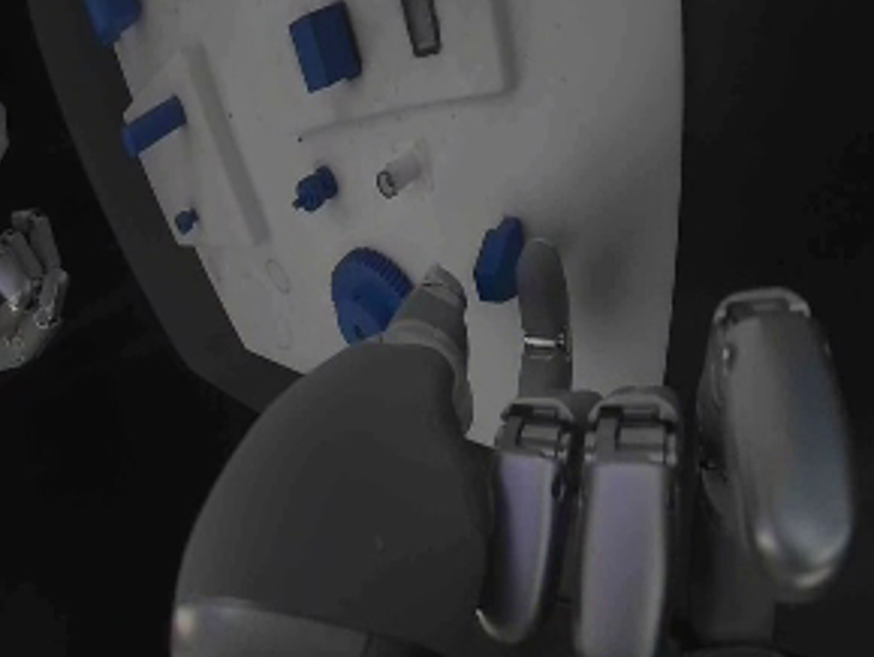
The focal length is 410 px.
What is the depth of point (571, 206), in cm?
13.5
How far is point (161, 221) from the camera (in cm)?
36.2
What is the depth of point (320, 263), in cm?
23.2
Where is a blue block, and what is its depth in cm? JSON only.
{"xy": [323, 40], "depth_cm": 11.9}
